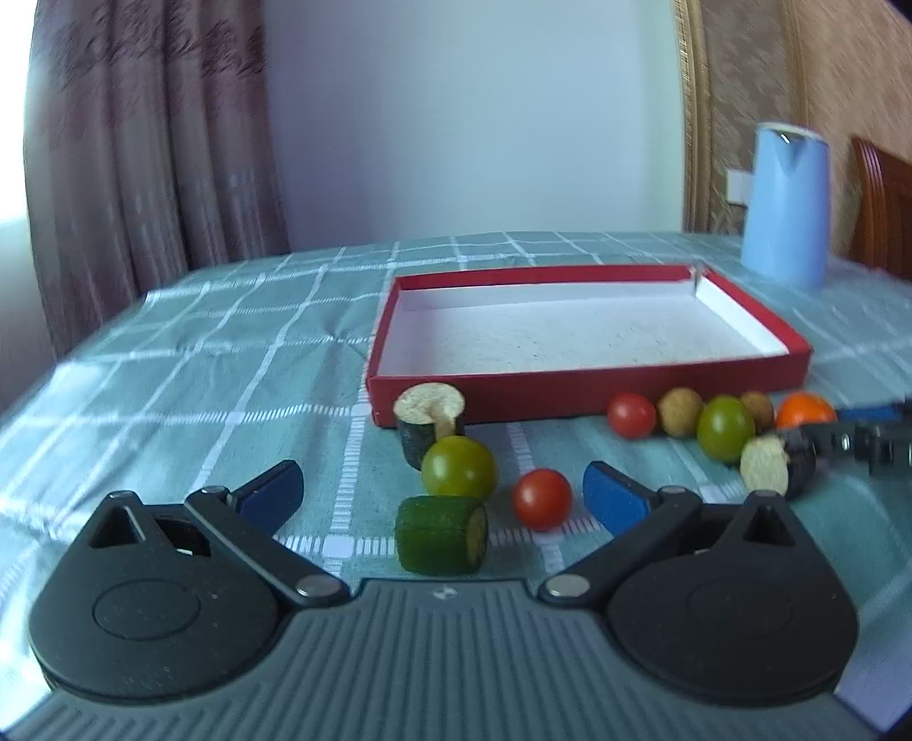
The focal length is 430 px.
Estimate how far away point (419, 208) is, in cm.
119.6
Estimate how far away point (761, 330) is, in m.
0.29
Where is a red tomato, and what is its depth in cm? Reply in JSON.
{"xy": [542, 495], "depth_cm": 16.6}
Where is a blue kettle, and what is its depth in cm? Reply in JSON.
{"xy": [786, 229], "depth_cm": 43.0}
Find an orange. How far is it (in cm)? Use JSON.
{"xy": [802, 407], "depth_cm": 17.4}
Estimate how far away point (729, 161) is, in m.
0.84
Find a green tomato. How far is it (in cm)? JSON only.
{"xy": [457, 467], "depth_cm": 17.5}
